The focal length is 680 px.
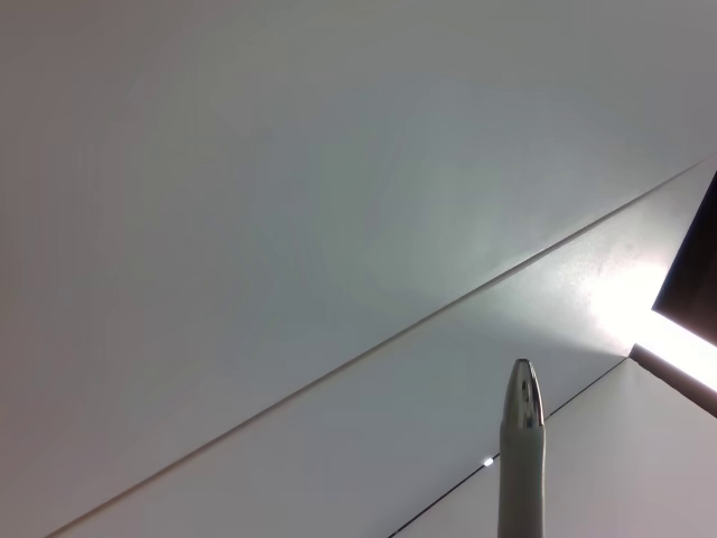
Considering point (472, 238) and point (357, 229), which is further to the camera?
point (472, 238)

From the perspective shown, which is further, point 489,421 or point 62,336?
point 489,421

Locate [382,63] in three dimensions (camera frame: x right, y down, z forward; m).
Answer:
(0.019, -0.125, 0.410)

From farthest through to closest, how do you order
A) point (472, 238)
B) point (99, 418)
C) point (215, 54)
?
1. point (472, 238)
2. point (99, 418)
3. point (215, 54)

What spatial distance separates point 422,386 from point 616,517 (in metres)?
0.400

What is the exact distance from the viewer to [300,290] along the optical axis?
1.556 feet

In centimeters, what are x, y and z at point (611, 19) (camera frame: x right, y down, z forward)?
(20.2, -19.6, 53.7)

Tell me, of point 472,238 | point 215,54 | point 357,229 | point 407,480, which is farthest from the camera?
point 407,480

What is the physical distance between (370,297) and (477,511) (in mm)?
482

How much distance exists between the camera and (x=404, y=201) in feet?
1.622

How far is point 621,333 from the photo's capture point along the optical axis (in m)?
1.008

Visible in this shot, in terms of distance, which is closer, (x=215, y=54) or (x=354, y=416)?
(x=215, y=54)

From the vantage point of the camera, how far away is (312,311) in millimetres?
494

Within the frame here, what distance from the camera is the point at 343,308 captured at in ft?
1.698

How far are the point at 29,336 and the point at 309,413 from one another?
0.261 m

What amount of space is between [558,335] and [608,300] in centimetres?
10.3

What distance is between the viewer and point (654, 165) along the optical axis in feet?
2.436

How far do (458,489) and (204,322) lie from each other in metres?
0.594

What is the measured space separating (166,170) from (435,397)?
1.442 feet

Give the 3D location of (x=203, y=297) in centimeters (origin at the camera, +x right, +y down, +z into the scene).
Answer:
(-9.1, 1.6, 41.9)

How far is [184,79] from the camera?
33.6 centimetres

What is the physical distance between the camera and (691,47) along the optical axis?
646mm

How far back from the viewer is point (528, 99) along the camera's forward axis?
1.719 ft
